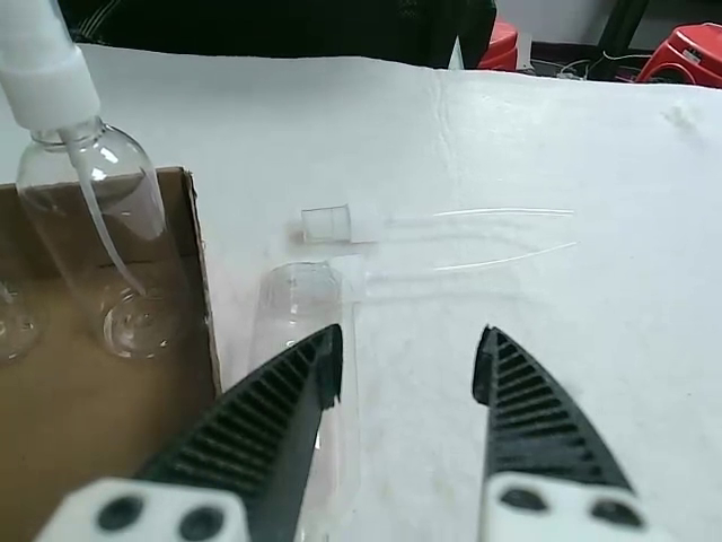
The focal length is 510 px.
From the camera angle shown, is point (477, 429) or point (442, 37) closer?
point (477, 429)

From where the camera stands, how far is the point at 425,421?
0.697 ft

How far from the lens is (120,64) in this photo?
1.288 feet

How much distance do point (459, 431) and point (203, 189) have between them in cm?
19.8

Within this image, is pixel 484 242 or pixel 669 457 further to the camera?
pixel 484 242

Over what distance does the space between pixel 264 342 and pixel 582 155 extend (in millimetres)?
267

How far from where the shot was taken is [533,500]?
0.233 feet

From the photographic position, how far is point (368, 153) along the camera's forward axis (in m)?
0.342

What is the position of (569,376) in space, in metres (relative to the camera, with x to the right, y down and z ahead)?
(0.092, 0.048, 0.235)

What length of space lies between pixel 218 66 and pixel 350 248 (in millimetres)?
224

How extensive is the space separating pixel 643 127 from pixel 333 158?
9.89 inches

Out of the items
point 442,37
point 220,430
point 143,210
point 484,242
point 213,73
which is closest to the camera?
point 220,430

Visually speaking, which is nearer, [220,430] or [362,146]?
[220,430]

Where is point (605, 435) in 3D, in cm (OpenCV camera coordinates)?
(10.0, 6.9, 21.6)

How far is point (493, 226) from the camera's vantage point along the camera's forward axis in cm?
30.2

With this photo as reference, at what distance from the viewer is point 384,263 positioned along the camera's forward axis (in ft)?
0.894

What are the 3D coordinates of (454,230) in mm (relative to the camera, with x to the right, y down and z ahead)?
(49, -24, 296)

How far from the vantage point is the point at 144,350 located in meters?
0.218

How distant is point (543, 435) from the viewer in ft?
0.287

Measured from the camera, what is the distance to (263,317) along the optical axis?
0.240 meters

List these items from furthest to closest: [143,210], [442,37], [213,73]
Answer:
[442,37]
[213,73]
[143,210]

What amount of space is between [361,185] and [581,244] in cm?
13.6

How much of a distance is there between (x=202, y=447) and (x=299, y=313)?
0.156 m
